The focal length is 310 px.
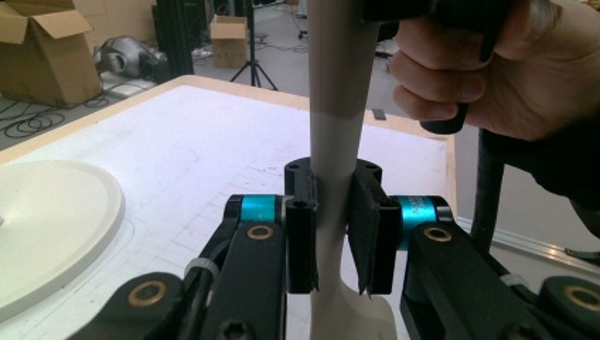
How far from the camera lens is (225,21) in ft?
8.435

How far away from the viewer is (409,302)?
0.073m

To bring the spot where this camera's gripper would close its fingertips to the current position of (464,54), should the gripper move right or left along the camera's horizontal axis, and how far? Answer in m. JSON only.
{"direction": "right", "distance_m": 0.064}

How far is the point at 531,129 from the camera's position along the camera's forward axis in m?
0.179

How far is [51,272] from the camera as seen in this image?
23.9cm

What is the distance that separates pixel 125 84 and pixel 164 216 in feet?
7.409

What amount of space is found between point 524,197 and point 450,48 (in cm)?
173.8

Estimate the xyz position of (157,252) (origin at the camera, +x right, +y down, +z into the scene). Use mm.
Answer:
(-128, 74, 274)

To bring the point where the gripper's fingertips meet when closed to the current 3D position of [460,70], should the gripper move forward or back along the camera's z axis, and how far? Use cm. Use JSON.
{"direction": "forward", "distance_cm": 3.1}

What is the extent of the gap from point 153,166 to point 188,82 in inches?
12.36

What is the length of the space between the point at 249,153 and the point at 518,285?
14.83 inches

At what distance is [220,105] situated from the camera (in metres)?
0.537

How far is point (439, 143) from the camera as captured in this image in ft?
1.548

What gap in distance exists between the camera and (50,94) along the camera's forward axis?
6.121ft

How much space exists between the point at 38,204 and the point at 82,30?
6.418 ft

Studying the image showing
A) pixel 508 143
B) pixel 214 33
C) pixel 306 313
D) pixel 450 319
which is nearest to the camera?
pixel 450 319

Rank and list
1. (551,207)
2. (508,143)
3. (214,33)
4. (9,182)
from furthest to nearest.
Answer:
(214,33) → (551,207) → (9,182) → (508,143)

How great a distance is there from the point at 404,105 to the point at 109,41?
266.1cm

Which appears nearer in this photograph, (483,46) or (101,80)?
(483,46)

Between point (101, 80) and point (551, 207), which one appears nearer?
point (551, 207)

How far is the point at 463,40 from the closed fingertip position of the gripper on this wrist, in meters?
0.092

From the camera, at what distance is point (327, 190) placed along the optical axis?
9.1 centimetres

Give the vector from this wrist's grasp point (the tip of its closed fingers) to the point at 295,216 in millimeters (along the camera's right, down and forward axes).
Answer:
(-11, 4, -40)

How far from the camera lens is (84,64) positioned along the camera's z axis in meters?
1.906

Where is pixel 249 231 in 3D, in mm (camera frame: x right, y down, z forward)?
(-11, 14, 69)

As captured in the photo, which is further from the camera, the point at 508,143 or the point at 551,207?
the point at 551,207

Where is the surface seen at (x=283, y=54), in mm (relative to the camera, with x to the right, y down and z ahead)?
(-169, -1188, 3162)
